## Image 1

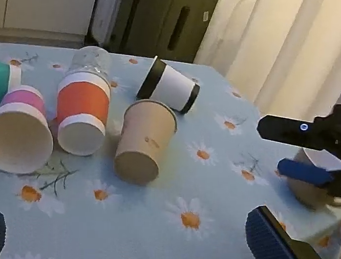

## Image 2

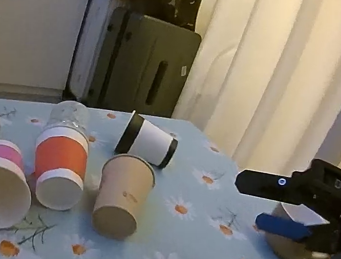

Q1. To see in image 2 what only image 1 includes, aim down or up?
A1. down

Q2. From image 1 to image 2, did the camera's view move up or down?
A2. up

